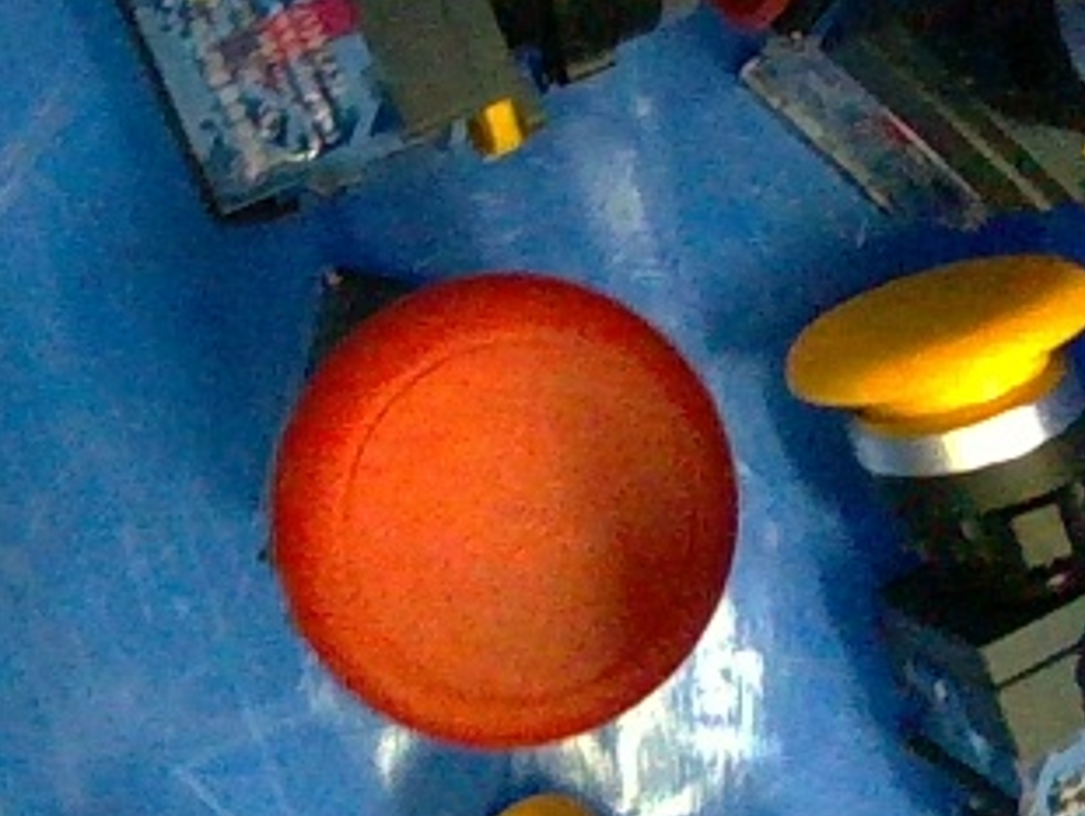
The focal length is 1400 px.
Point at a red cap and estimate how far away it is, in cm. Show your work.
Location: (502, 481)
Opposite edges: (339, 675), (671, 344)
Size in the image = sqrt((671 - 339)**2 + (675 - 344)**2) = 469 px
Physical size ~ 3.7 cm
Distance from the camera = focal length * physical size / size in the image = 1400 * 3.7 / 469 = 11.0 cm
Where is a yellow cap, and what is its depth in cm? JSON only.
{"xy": [943, 348], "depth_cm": 16.2}
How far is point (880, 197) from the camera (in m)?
0.19
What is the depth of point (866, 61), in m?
0.16
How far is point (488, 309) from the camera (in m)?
0.11
